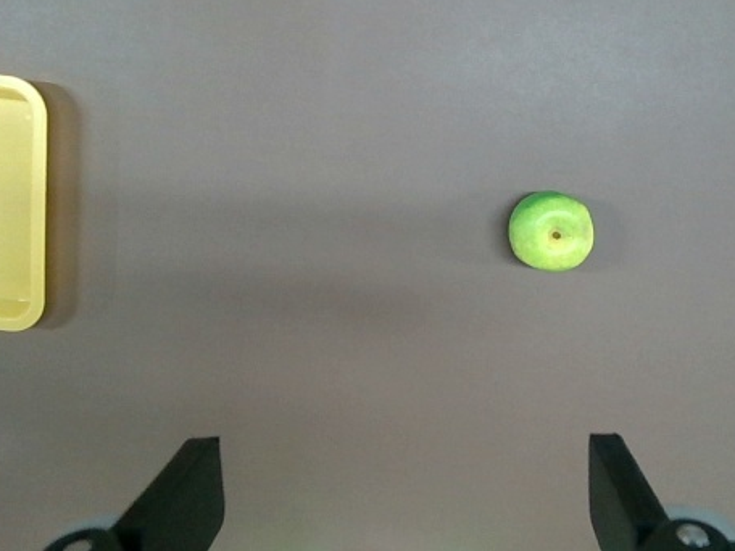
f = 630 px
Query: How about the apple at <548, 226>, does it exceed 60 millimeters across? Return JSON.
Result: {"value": true}
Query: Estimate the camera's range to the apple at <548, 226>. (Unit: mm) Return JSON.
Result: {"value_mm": 583}
